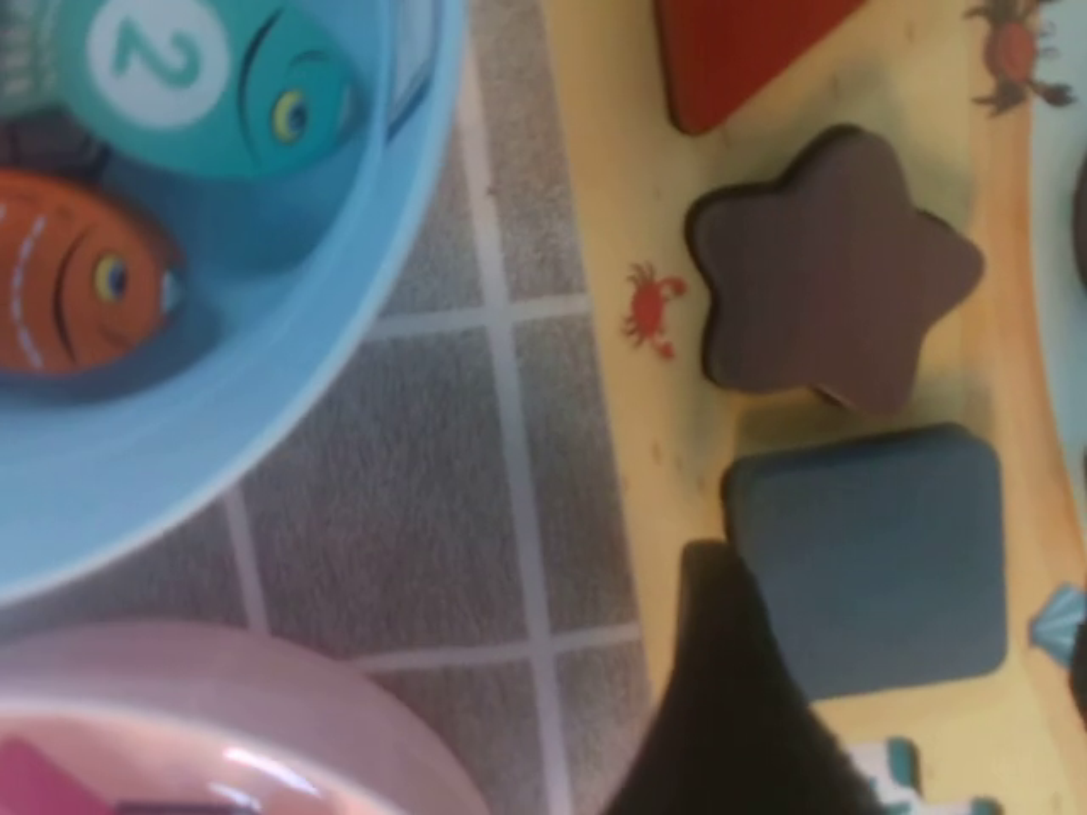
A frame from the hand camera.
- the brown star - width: 1.3 in
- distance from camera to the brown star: 5.2 in
